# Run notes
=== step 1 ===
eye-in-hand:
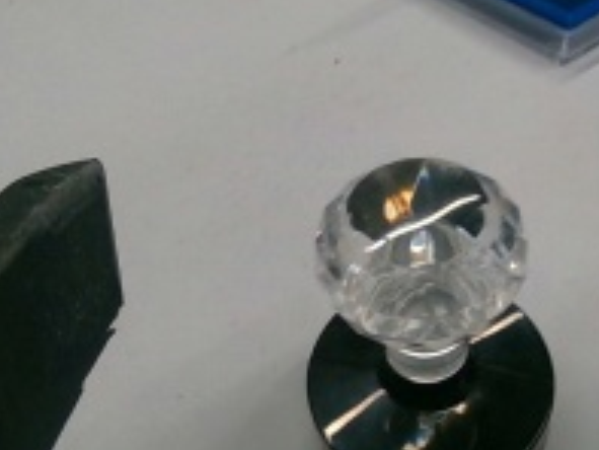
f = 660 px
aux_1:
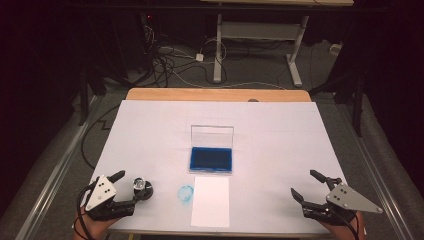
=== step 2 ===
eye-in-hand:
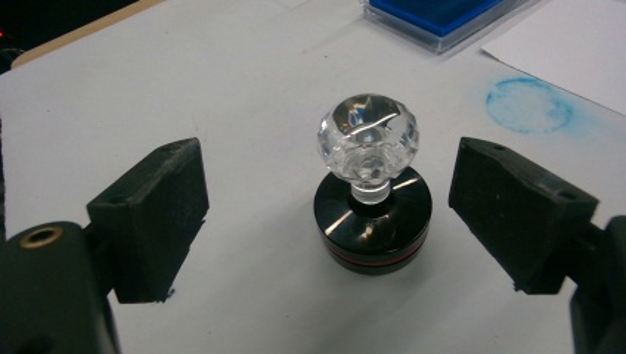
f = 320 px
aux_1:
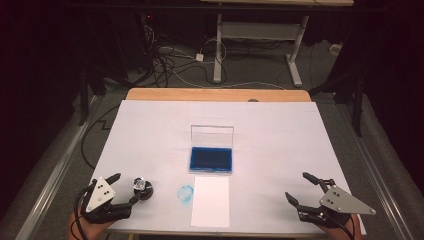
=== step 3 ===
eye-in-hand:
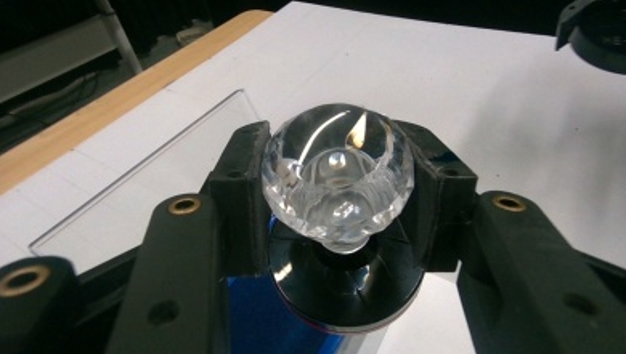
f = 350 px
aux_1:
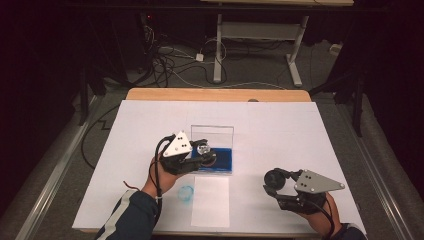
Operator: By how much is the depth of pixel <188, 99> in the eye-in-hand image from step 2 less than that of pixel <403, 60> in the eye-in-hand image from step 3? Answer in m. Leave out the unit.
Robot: 0.16
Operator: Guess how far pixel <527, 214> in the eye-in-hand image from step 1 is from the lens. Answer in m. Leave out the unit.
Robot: 0.19
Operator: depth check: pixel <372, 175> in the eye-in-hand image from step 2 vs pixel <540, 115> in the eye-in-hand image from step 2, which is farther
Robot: pixel <540, 115> in the eye-in-hand image from step 2
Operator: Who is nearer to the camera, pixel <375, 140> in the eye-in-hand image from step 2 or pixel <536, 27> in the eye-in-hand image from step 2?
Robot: pixel <375, 140> in the eye-in-hand image from step 2
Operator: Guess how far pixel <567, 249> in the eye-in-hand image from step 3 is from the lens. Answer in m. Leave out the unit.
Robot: 0.06
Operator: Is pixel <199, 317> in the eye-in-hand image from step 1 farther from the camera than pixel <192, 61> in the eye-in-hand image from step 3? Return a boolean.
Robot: False
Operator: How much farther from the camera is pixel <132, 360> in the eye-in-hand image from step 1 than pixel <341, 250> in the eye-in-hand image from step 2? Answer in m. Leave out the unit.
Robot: 0.04
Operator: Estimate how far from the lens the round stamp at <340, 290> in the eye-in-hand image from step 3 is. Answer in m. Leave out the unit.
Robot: 0.10
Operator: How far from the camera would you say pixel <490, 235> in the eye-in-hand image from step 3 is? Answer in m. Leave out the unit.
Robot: 0.07
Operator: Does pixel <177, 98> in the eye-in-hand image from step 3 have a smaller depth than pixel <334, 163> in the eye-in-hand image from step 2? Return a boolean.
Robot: False
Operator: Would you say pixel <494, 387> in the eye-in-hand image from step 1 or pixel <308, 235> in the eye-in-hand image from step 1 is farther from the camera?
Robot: pixel <308, 235> in the eye-in-hand image from step 1
